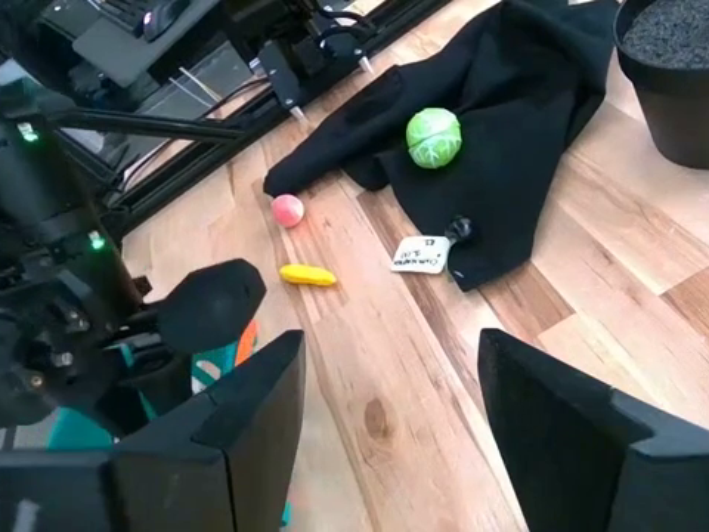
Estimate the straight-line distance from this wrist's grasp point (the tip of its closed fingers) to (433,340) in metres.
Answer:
0.251

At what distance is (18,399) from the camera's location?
19.9 cm

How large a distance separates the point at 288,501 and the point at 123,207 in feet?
1.733

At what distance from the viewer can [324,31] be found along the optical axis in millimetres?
612

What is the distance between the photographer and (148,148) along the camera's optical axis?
2.664 feet

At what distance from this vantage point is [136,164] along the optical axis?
80.1 centimetres

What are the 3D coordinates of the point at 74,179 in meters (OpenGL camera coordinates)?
(-0.146, 0.045, -0.247)

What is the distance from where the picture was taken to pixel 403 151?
45.2cm

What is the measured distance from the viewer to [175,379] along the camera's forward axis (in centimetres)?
26.7

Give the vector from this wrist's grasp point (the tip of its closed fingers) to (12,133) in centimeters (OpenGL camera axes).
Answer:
(-16.9, 8.0, -11.1)

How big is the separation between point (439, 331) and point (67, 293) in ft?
0.790

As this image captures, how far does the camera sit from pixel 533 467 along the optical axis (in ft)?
0.264

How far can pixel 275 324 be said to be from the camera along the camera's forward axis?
1.443ft

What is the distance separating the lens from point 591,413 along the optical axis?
66 millimetres

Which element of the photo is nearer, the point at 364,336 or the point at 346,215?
the point at 364,336

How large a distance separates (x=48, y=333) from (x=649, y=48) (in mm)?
372

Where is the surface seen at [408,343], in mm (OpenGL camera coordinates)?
(41, -59, -362)

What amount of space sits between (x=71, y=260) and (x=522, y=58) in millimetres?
400

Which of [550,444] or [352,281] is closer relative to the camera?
[550,444]

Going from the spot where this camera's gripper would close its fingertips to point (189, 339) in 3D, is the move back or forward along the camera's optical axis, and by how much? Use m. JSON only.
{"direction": "forward", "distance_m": 0.128}

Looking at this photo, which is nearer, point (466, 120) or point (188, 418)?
point (188, 418)

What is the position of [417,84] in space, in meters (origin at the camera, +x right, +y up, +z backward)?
(0.064, 0.185, -0.489)

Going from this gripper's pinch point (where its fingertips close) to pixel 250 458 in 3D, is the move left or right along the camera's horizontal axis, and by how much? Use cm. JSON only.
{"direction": "left", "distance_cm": 2.5}

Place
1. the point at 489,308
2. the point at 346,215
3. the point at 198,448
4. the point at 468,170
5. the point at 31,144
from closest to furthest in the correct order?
the point at 198,448 < the point at 31,144 < the point at 489,308 < the point at 468,170 < the point at 346,215

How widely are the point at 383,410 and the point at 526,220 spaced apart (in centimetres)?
17.5

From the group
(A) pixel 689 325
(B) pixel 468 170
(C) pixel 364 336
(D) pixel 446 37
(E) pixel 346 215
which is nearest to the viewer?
(A) pixel 689 325

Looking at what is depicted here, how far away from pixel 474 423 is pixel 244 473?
0.880 ft
